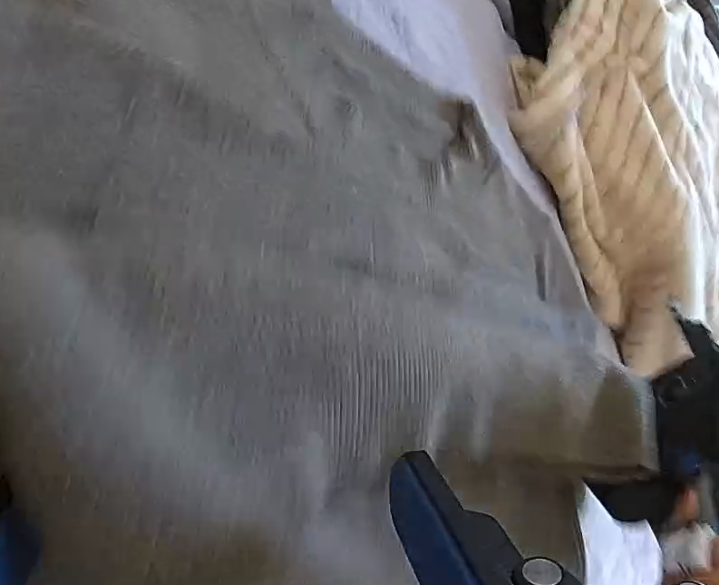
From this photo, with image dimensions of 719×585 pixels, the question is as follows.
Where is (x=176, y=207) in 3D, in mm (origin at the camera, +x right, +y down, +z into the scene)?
(-54, -26, 158)

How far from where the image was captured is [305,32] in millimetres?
224

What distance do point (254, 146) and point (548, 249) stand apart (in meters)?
0.25

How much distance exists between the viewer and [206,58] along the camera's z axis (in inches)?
6.97

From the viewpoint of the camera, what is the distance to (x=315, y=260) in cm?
19.7

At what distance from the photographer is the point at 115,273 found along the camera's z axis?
134 millimetres

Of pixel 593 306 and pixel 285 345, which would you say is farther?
pixel 593 306

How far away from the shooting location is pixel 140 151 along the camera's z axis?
15.1cm

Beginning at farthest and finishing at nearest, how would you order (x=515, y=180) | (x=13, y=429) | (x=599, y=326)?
(x=599, y=326) > (x=515, y=180) > (x=13, y=429)

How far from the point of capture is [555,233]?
39.4 centimetres

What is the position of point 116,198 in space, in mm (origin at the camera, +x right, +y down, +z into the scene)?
(-66, -27, 142)

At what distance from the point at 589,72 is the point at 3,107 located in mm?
422

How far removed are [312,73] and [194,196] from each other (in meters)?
0.09

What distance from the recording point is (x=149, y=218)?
0.489ft

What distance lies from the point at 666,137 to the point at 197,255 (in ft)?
1.44

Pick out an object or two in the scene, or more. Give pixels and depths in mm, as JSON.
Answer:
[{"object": "grey-beige knitted garment", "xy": [127, 237], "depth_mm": 142}]

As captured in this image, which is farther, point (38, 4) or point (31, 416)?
point (38, 4)

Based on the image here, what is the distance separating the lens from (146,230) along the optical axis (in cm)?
14.7
